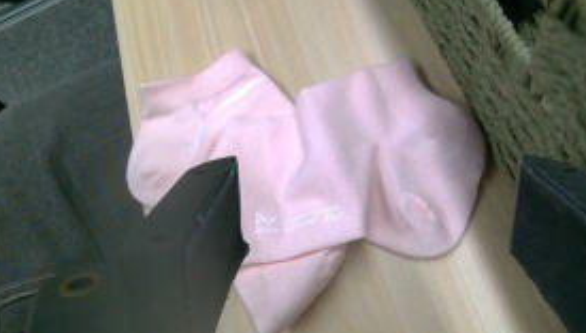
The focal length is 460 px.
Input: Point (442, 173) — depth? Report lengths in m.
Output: Somewhere near 0.204 m.
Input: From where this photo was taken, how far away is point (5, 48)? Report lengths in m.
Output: The camera is 1.334 m from point (5, 48).
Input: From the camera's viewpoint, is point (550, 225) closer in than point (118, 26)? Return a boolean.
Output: True
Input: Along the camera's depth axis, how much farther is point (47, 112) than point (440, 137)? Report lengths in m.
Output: About 0.183 m.
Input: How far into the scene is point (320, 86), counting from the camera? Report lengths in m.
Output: About 0.224 m from the camera.
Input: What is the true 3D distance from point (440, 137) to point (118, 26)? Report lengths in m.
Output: They're about 0.218 m apart.
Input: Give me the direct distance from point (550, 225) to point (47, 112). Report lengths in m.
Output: Close to 0.397 m.
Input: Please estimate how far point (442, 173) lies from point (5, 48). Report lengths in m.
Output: Just about 1.451 m.
